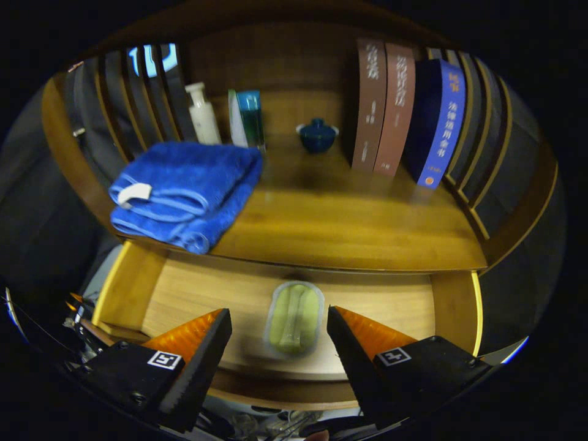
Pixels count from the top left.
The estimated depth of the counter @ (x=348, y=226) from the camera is 231 millimetres.
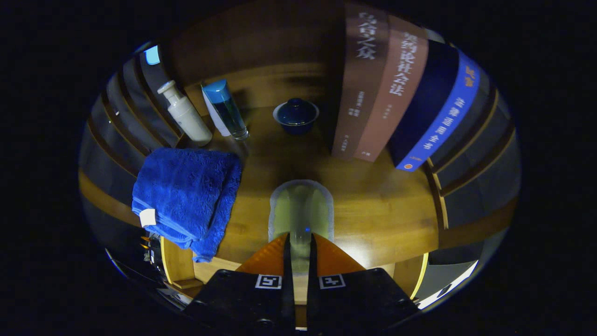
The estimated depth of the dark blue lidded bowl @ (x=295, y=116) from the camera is 223 millimetres.
